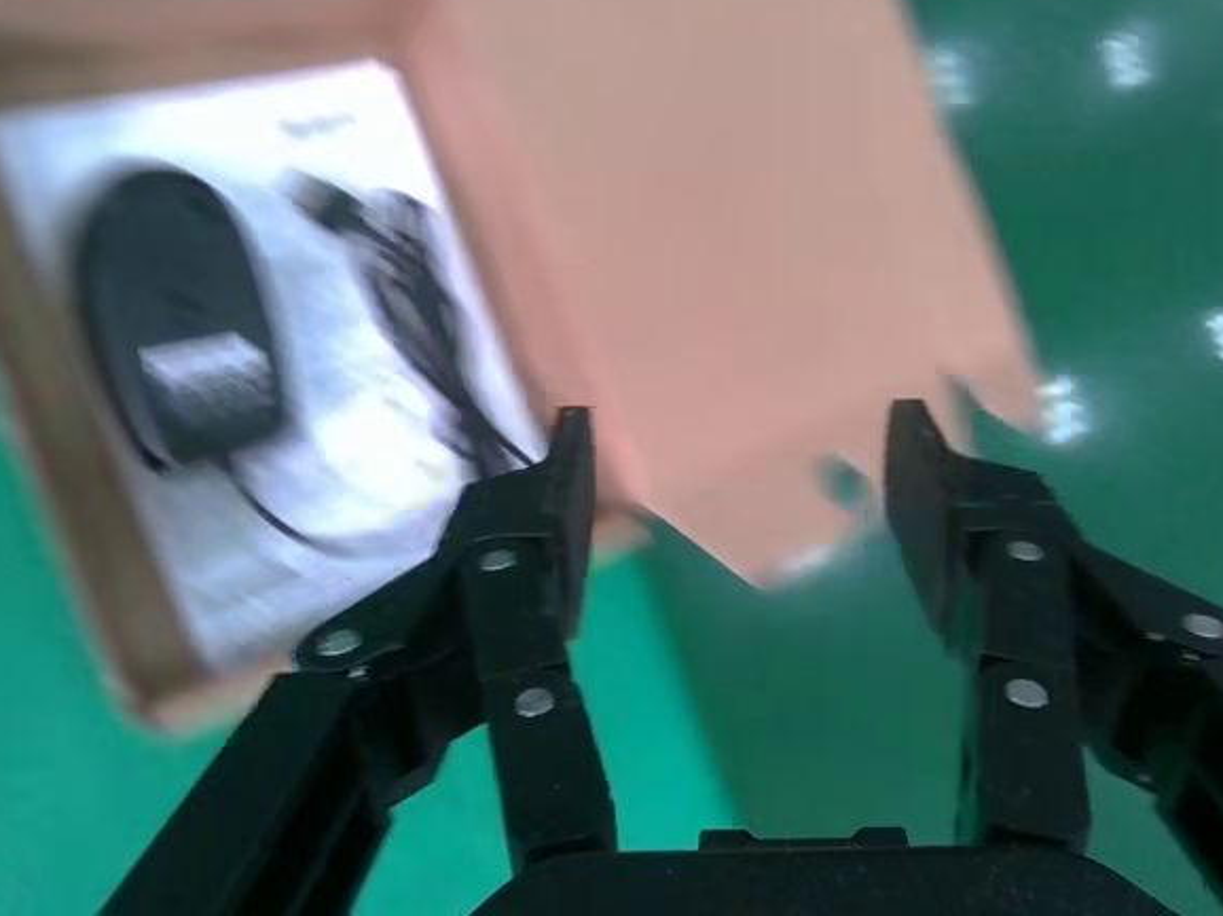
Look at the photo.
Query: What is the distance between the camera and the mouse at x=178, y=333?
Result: About 31.8 cm
